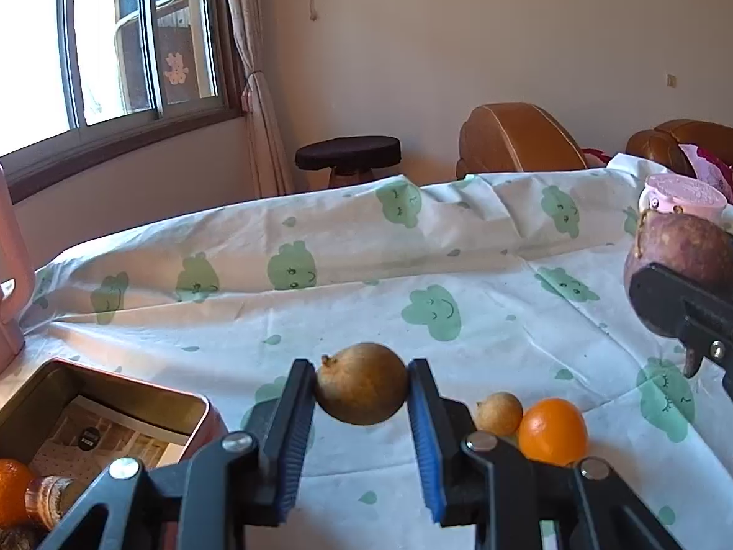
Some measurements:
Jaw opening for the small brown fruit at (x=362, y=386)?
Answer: 1.0 inches.
